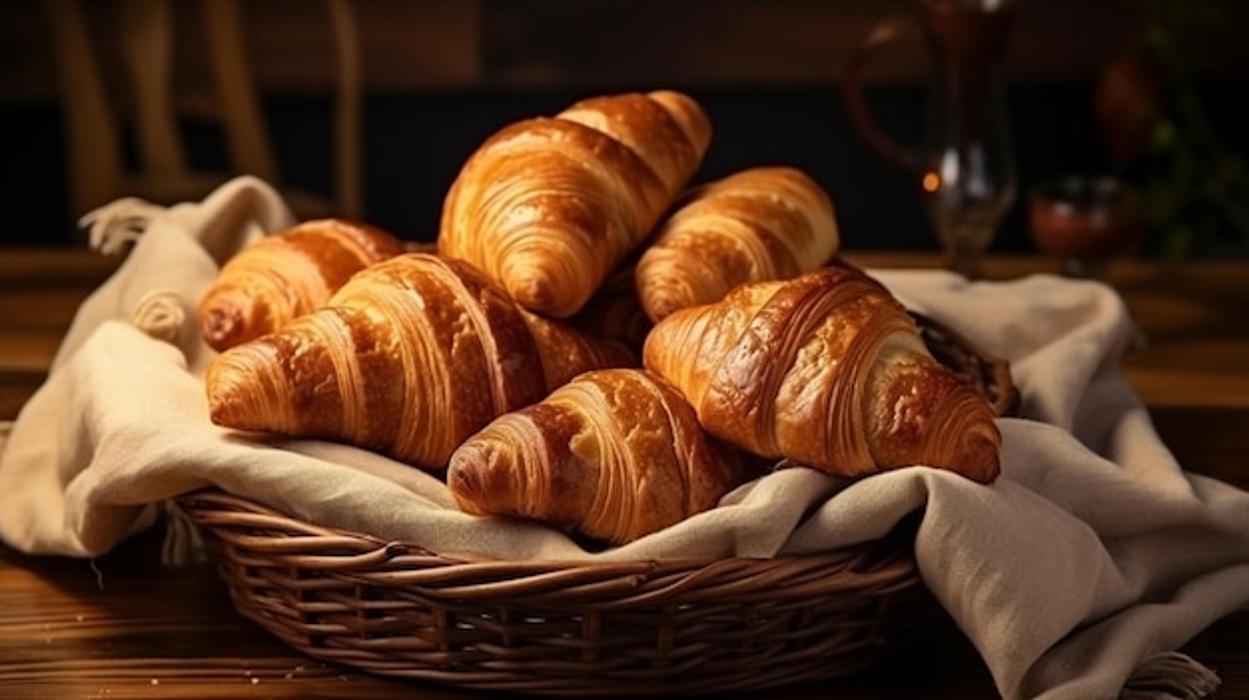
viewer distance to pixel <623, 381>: 1172 millimetres
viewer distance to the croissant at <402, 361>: 1195 millimetres
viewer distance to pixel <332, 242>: 1310 millimetres
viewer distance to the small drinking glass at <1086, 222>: 1604 millimetres
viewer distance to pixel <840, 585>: 1136 millimetres
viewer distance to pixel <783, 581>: 1130 millimetres
